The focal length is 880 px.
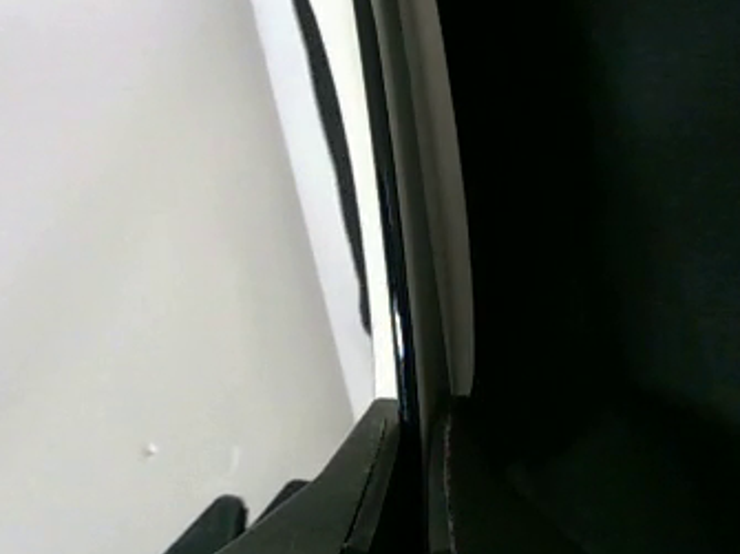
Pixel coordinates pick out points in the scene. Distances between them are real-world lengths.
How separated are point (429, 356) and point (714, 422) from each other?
47 millimetres

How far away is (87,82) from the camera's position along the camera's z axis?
0.756 m

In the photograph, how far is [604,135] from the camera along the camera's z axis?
148mm

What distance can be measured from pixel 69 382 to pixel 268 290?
179 millimetres

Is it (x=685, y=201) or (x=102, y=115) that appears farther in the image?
(x=102, y=115)

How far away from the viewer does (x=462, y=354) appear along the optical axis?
0.139m

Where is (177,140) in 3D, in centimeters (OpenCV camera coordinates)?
(-16.2, -11.6, 76.6)

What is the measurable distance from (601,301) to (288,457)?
25.17 inches

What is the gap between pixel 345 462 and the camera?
0.110m

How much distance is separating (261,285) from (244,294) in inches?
0.66

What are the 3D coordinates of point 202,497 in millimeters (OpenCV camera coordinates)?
(-143, 189, 759)

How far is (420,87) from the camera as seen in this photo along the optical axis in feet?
0.462

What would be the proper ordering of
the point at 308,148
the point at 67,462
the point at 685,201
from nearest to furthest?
1. the point at 685,201
2. the point at 308,148
3. the point at 67,462

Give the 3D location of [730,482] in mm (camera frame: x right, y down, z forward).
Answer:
(57, 33, 133)

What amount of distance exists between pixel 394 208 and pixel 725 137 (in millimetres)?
49

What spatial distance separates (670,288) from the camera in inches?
5.45

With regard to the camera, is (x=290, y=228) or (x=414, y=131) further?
(x=290, y=228)

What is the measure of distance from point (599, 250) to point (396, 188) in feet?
0.149

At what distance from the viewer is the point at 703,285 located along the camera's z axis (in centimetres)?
12.9

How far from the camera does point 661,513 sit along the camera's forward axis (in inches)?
6.24

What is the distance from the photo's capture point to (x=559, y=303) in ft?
0.594

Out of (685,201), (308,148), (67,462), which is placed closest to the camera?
(685,201)

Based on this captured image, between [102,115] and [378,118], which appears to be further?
[102,115]
